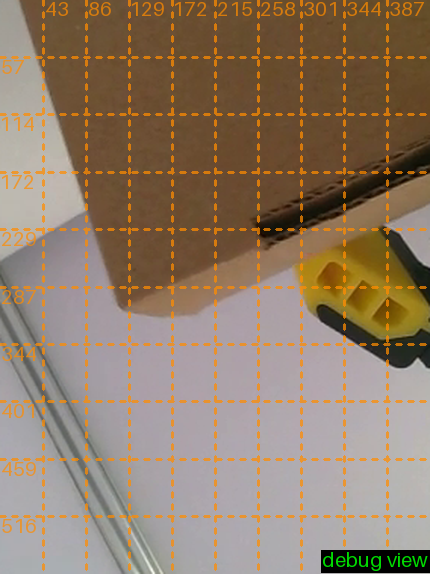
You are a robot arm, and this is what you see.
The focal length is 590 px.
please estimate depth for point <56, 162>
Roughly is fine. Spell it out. forty-nine centimetres
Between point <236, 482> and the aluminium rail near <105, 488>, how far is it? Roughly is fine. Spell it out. fifteen centimetres
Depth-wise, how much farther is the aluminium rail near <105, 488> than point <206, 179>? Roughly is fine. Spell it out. sixty-three centimetres
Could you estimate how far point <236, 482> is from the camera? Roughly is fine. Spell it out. seventy-three centimetres
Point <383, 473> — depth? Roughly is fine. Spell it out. seventy-one centimetres
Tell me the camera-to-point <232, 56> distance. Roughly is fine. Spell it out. eleven centimetres
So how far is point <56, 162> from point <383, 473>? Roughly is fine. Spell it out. fifty-one centimetres
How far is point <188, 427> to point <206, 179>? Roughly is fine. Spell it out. sixty-six centimetres
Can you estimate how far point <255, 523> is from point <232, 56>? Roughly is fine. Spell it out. seventy centimetres
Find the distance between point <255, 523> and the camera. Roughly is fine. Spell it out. seventy-three centimetres
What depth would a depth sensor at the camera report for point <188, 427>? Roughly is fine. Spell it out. seventy-four centimetres
